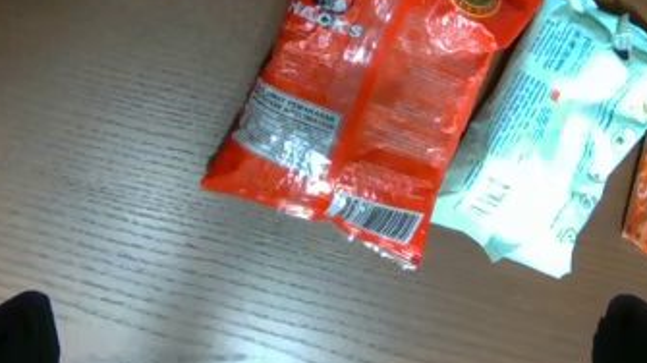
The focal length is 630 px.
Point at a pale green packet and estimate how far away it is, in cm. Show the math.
Pixel: (590, 87)
Opposite edges: (483, 243), (627, 19)
Size in pixels = sqrt((627 - 483)**2 + (243 - 19)**2) = 266 px
Actual size ~ 12.6 cm
Distance = focal length * actual size / size in pixels = 630 * 12.6 / 266 = 29.8 cm
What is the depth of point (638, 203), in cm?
31.6
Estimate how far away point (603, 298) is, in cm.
33.9
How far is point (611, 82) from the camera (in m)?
0.28
